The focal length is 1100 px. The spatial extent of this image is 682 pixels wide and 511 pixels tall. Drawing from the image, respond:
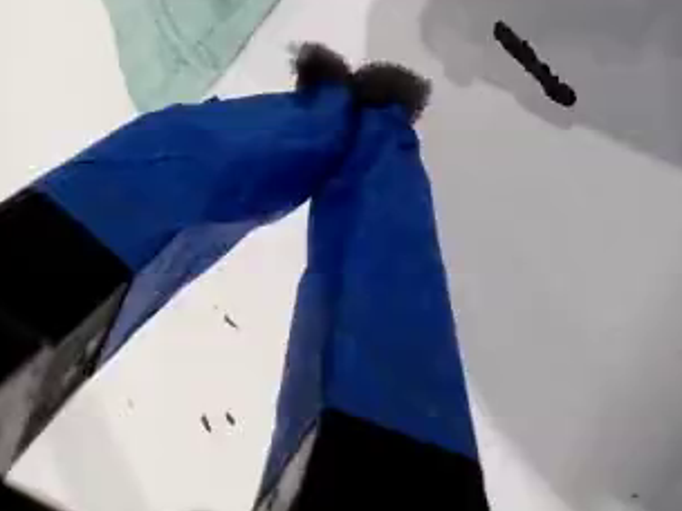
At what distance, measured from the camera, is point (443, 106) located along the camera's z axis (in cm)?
15.0

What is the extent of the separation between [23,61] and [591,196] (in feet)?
0.478

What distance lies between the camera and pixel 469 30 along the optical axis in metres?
0.142

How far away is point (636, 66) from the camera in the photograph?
12.7 cm

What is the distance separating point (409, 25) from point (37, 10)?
0.353ft

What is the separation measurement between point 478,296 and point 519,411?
0.69 inches

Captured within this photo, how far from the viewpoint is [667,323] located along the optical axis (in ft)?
0.445

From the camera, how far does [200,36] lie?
0.182 metres

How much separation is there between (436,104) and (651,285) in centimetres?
3.8

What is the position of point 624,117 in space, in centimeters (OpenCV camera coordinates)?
(3.3, -1.6, 13.0)

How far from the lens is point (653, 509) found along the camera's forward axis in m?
0.147

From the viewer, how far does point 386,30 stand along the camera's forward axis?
153 mm

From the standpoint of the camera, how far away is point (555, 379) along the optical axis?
15.2cm

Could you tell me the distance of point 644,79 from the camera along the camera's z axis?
126 millimetres

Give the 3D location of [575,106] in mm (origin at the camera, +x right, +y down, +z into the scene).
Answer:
(29, -18, 134)

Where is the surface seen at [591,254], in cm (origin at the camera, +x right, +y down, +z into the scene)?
(3.2, 0.0, 14.0)

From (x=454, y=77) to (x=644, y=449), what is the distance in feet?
0.179
